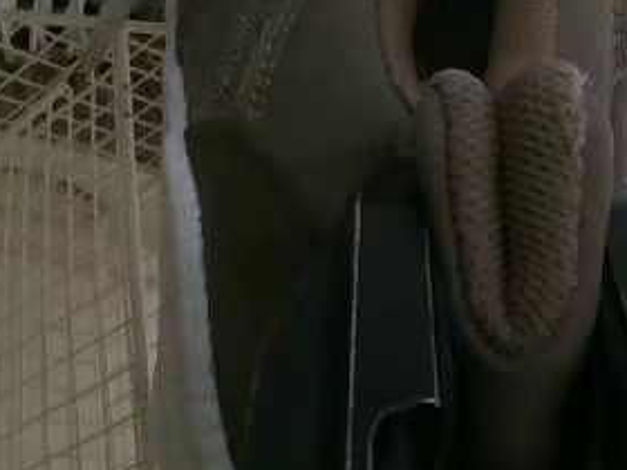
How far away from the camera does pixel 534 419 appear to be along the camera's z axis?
0.222 ft

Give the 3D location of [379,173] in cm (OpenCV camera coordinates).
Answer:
(0.6, -0.6, 8.4)

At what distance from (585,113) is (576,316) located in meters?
0.018

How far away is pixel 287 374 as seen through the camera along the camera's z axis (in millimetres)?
64

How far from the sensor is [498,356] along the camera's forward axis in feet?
0.215

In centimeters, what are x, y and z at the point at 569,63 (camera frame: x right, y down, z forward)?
(2.4, -1.6, 8.0)

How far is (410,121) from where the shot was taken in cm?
8.5

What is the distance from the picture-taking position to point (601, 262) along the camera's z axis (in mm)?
68

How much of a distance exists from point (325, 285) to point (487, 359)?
14 mm

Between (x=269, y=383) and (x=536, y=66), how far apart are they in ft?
0.113

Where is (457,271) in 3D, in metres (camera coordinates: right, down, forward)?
(0.011, 0.003, 0.068)

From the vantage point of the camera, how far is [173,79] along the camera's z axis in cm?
12.4

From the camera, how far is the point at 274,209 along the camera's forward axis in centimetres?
9.8

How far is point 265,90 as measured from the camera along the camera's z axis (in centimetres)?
10.3

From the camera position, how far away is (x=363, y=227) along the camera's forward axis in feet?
0.245

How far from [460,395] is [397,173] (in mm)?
24
